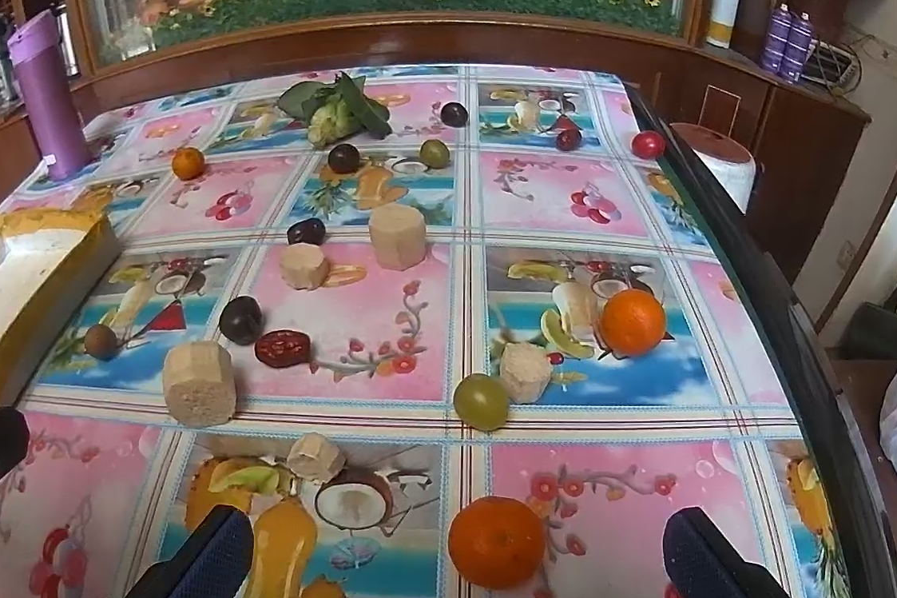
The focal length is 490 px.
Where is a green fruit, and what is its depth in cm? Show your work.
Position in the image: (481, 400)
Opposite edges: (453, 395), (508, 409)
Apparent size = √((508 − 453)² + (409 − 395)²) = 57 px
Actual size ≈ 2.5 cm
Depth = focal length × actual size ÷ apparent size = 490 × 2.5 ÷ 57 = 21.5 cm
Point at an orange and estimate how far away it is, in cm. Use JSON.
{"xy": [497, 541], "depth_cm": 16.2}
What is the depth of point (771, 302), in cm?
28.2
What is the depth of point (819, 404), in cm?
22.7
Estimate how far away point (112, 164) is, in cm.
44.2
